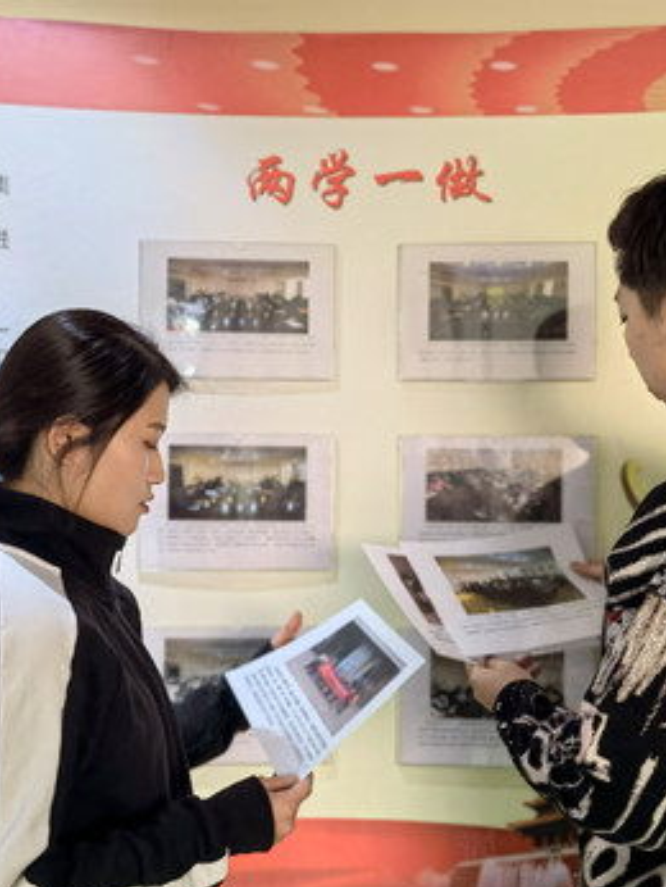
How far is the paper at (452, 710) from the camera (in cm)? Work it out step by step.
Endpoints: (399, 693), (583, 693)
Actual size ~ 28.2 cm
Apparent size = 583 - 399 = 184 px
Focal length ~ 1000 px
Distance from the camera = focal length * actual size / apparent size = 1000 * 28.2 / 184 = 153.3 cm
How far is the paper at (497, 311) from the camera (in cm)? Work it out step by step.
Endpoints: (398, 311), (596, 311)
Actual size ~ 30.4 cm
Apparent size = 596 - 398 = 198 px
Distance from the camera = focal length * actual size / apparent size = 1000 * 30.4 / 198 = 153.5 cm
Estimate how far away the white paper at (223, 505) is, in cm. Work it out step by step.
Endpoints: (141, 525), (335, 523)
Actual size ~ 29.8 cm
Apparent size = sqrt((335 - 141)**2 + (525 - 523)**2) = 194 px
Distance from the camera = focal length * actual size / apparent size = 1000 * 29.8 / 194 = 153.6 cm
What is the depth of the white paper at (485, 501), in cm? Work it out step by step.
Endpoints: (401, 494), (595, 494)
Actual size ~ 29.6 cm
Apparent size = 595 - 401 = 194 px
Distance from the camera = focal length * actual size / apparent size = 1000 * 29.6 / 194 = 152.6 cm
